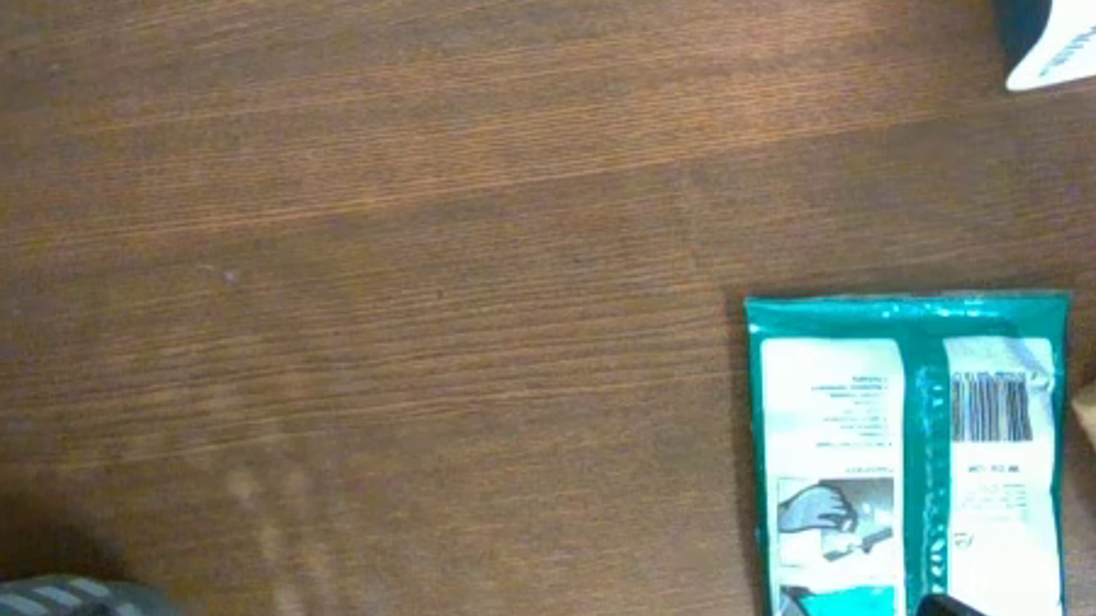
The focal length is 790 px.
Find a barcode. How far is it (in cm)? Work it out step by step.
Position in the image: (987, 393)
Opposite edges: (953, 407), (1026, 407)
Span in pixels = 1026 − 953 = 73 px
True span ≈ 3.3 cm
Distance = focal length × true span / span in pixels = 790 × 3.3 / 73 = 35.7 cm
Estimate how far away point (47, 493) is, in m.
0.393
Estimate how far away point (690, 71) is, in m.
0.378
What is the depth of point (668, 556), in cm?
37.0
